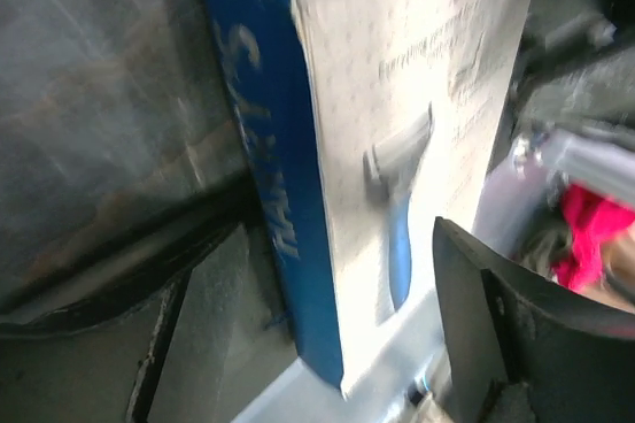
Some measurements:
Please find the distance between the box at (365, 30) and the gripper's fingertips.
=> 3.0 in.
